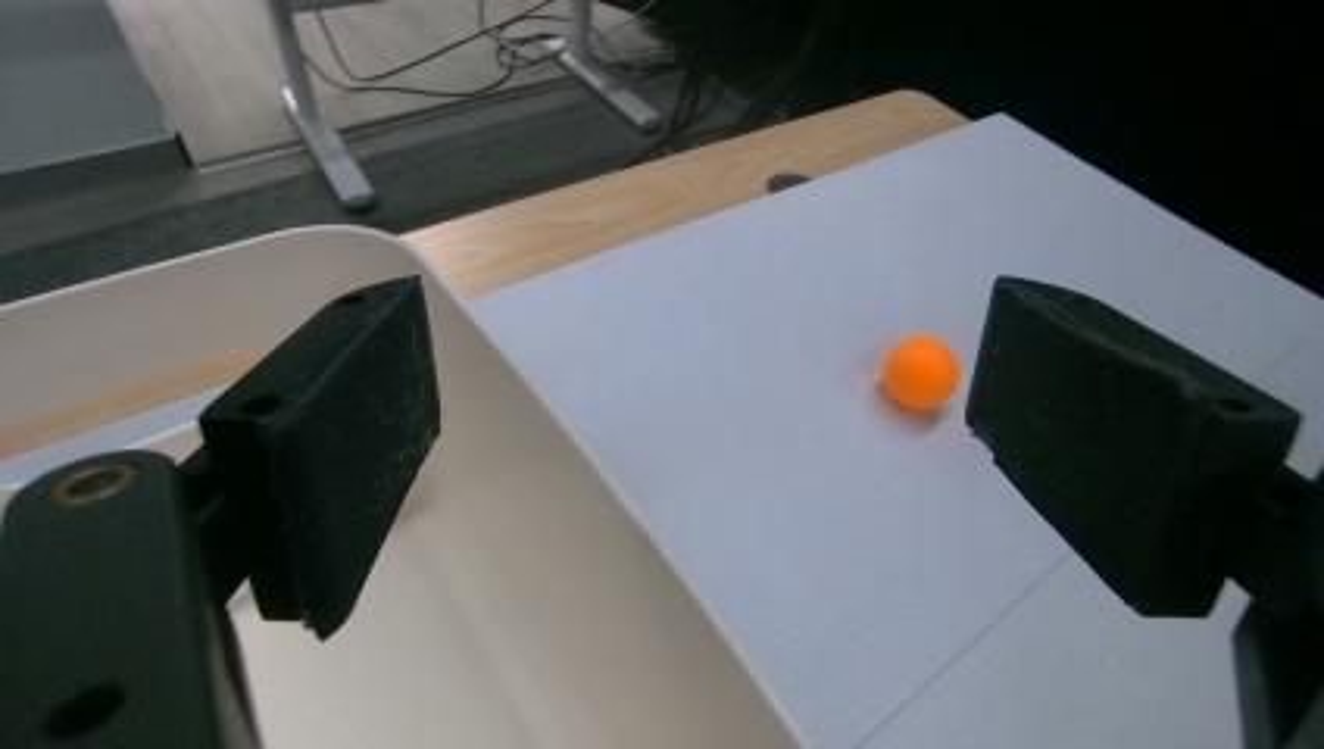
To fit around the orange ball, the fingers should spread 0.039 m.
